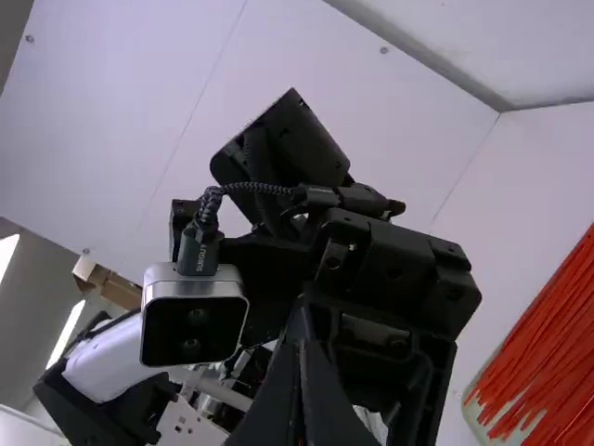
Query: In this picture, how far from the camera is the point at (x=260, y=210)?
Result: 20.7 cm
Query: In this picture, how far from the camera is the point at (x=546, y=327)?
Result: 44.1 cm
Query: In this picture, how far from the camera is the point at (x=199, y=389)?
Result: 130.4 cm
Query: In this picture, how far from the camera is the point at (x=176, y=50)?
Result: 77.0 cm
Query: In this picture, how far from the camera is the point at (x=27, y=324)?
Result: 314.0 cm
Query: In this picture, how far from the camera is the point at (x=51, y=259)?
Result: 303.2 cm
